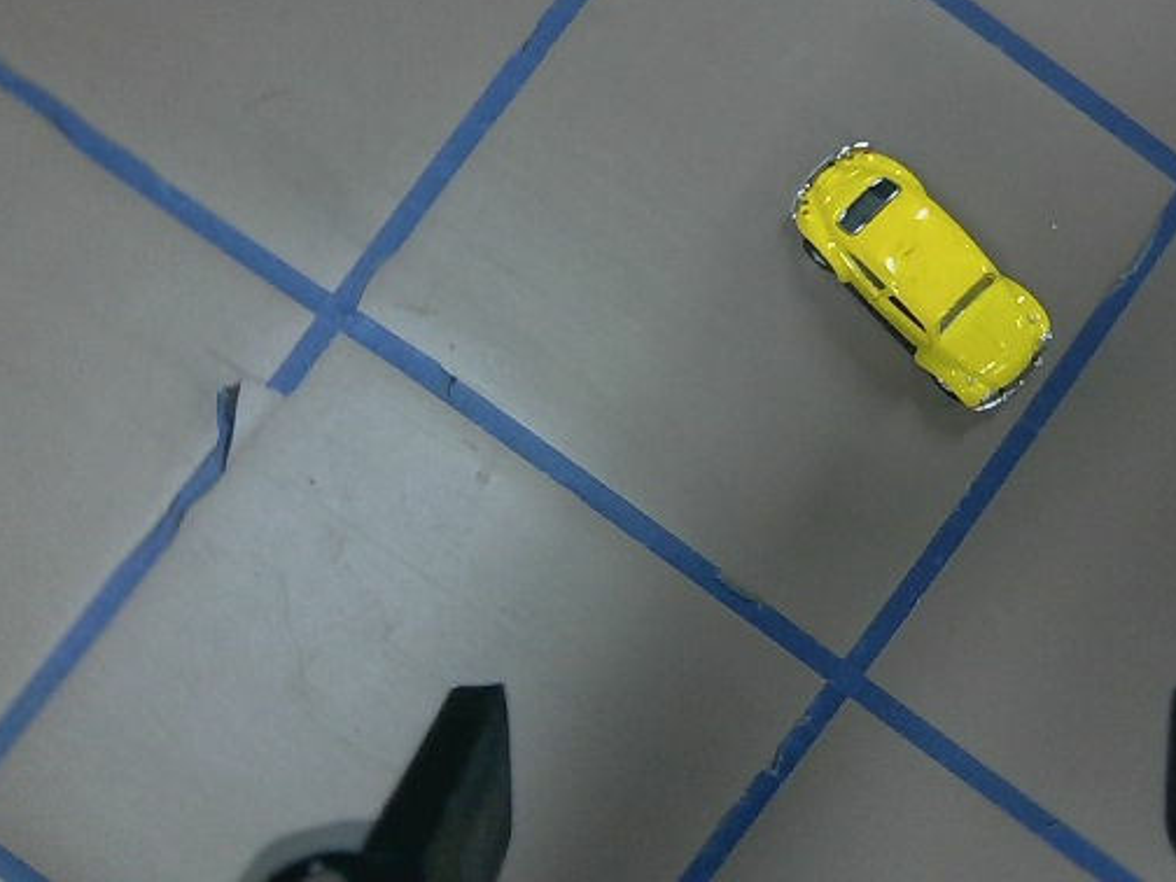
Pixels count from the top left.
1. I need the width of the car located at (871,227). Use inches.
1.7
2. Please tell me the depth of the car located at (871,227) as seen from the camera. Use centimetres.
39.6
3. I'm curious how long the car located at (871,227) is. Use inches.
4.4
